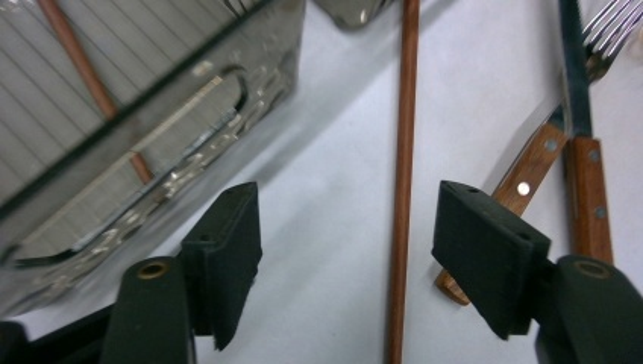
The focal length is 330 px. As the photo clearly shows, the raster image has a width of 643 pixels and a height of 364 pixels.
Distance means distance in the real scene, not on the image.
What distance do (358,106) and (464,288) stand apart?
104 millimetres

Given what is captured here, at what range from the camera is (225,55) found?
89 millimetres

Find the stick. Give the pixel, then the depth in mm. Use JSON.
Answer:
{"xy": [399, 188], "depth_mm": 160}

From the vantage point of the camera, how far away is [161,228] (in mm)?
146

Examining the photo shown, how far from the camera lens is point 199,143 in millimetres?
120

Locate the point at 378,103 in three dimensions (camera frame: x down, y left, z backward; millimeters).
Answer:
(-40, -29, -167)

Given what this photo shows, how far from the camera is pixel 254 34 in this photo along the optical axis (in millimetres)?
92

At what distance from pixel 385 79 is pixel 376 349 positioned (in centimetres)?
13.0

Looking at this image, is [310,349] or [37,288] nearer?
[37,288]

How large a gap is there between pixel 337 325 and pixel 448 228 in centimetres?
7.9

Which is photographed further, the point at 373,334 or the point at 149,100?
the point at 373,334

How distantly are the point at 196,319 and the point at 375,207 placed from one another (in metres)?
0.105

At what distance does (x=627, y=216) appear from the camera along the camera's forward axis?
6.71 inches

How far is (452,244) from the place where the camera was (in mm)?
93

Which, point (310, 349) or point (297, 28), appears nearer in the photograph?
point (297, 28)

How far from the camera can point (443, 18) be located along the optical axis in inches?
7.09

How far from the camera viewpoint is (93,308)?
13.7cm

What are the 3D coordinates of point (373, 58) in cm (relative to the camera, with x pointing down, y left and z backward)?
(-6.5, -2.7, -17.2)
